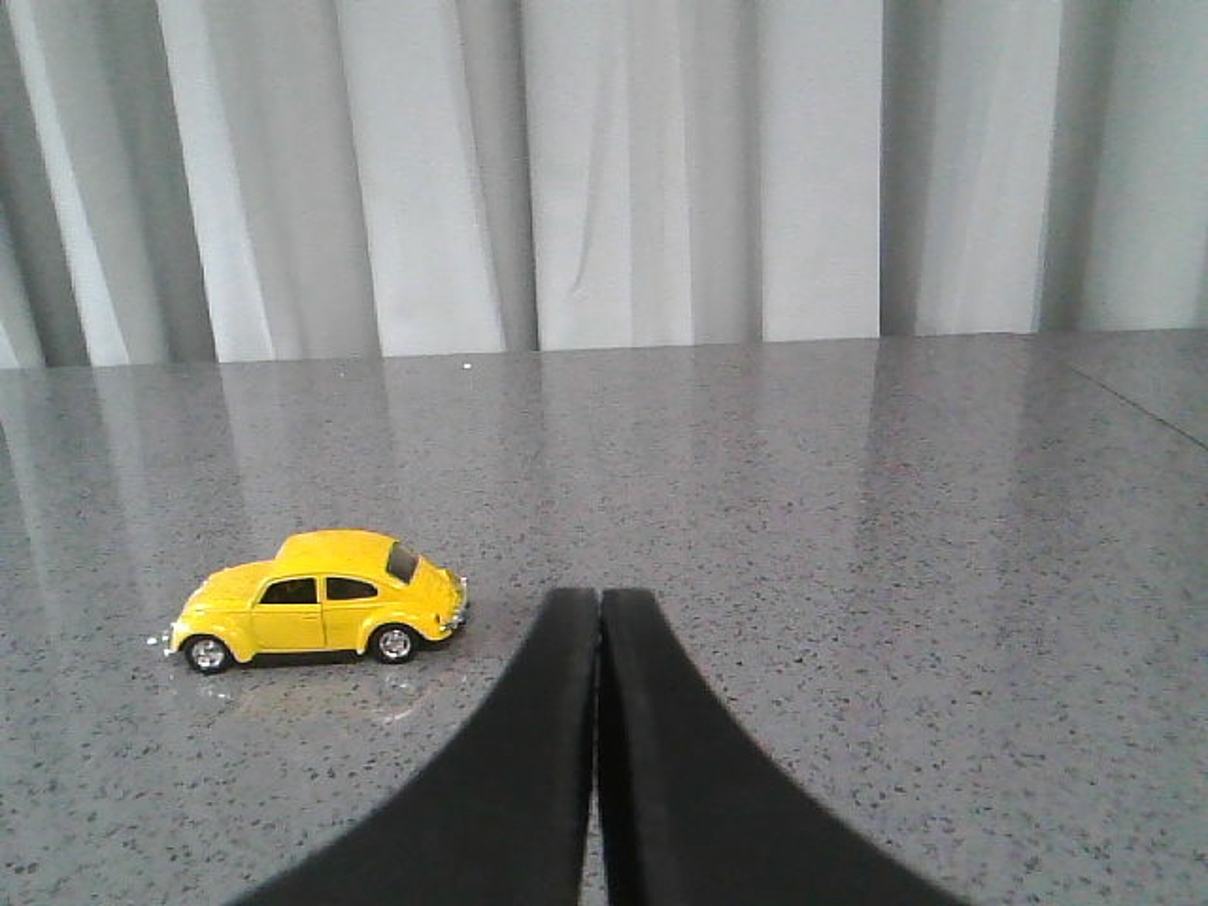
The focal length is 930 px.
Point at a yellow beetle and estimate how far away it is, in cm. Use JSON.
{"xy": [342, 589], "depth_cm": 34.4}
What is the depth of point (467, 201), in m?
0.706
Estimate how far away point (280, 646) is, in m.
0.346
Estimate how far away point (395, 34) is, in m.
0.652
